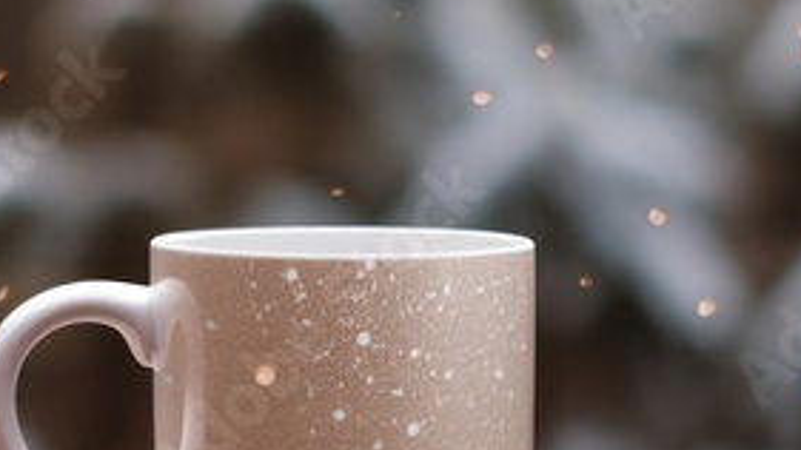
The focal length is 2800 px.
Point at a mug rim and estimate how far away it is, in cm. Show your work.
Pixel: (343, 243)
Endpoints: (152, 240), (531, 243)
Size in pixels = sqrt((531 - 152)^2 + (243 - 240)^2) = 379 px
Real size ≈ 8.5 cm
Distance = focal length * real size / size in pixels = 2800 * 8.5 / 379 = 62.8 cm
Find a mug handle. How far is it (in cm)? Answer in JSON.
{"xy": [12, 440], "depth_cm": 57.9}
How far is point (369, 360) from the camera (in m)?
0.562
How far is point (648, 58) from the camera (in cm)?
78.7
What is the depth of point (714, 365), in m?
0.793
